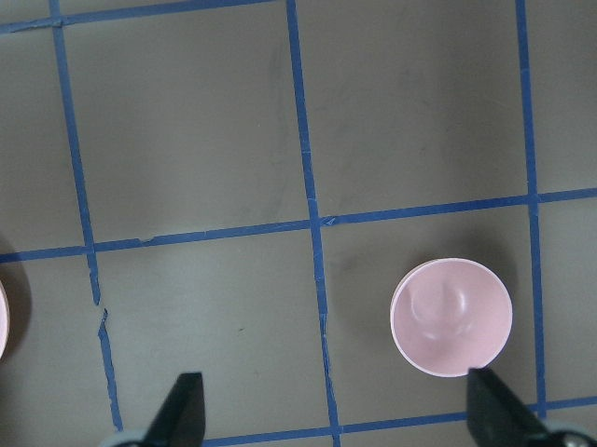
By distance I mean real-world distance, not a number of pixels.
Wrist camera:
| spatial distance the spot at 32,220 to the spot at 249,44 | 29.2 centimeters |
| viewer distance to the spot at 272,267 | 46.2 centimeters |
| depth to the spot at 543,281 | 46.8 centimeters |
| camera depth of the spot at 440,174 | 45.3 centimeters |
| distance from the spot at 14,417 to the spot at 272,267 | 33.5 centimeters |
